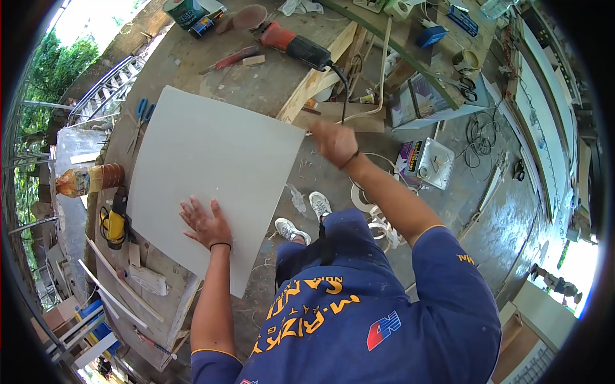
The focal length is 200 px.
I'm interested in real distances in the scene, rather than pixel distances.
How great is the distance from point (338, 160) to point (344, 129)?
66mm

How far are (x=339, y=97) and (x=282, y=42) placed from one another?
2.934 feet

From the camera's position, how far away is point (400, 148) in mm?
1229

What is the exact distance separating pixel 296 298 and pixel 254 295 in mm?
1371

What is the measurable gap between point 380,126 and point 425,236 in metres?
1.121

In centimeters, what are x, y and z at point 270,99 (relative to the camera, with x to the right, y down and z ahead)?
(-7.7, -22.3, 44.7)

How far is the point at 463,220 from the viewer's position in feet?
4.202

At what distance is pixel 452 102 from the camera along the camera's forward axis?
389mm

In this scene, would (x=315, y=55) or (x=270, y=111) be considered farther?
(x=270, y=111)

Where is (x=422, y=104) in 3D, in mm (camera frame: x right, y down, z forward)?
(612, -433, 802)

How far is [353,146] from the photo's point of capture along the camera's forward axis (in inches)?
15.75

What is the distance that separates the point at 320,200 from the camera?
1.247 metres

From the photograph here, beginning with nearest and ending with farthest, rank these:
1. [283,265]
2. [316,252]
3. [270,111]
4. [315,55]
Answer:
[315,55], [270,111], [316,252], [283,265]

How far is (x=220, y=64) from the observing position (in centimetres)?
42.6

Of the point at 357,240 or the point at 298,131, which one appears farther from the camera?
the point at 357,240

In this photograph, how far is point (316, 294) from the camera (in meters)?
0.287

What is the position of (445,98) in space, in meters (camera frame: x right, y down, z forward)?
(0.399, -0.255, 0.399)

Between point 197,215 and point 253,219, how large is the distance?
0.141 metres

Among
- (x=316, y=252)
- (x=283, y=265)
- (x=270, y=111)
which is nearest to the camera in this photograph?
(x=270, y=111)

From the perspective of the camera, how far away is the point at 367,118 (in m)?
1.196

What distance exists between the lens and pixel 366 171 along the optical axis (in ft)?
1.250

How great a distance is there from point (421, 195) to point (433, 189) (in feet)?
0.489

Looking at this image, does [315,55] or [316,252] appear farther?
[316,252]
